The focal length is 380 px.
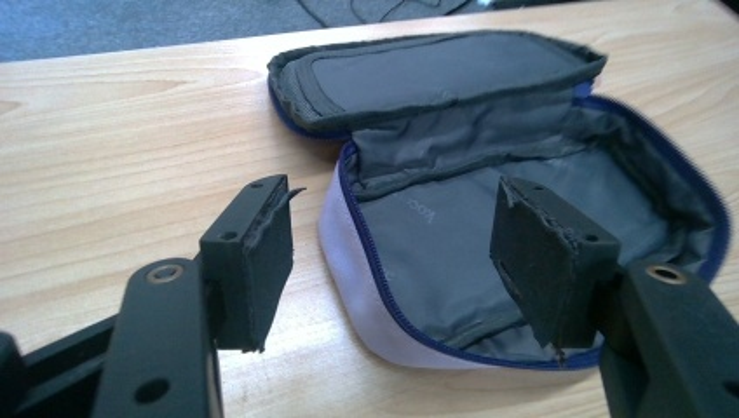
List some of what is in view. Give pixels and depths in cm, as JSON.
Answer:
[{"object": "open pencil case", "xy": [445, 237], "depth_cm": 20.5}]

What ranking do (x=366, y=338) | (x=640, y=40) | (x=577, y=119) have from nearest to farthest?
(x=366, y=338) → (x=577, y=119) → (x=640, y=40)

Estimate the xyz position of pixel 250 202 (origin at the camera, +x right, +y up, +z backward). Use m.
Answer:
(-0.028, 0.001, -0.090)

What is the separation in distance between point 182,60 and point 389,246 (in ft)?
0.660

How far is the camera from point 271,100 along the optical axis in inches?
10.08

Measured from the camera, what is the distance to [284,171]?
0.750ft

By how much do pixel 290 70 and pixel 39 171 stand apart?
15.2 cm

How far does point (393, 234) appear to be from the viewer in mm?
197

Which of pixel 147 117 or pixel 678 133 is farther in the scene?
pixel 678 133

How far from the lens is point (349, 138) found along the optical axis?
216mm

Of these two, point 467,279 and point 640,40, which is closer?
point 467,279

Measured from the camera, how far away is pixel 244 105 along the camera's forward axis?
0.251 m

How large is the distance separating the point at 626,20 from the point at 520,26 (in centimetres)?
13.0

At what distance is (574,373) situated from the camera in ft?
0.625

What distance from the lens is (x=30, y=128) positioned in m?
0.218

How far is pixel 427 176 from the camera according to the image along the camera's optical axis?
0.227 m

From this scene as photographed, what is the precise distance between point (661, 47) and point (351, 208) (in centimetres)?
38.3

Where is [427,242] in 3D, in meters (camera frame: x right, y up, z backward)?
(0.032, -0.018, -0.200)
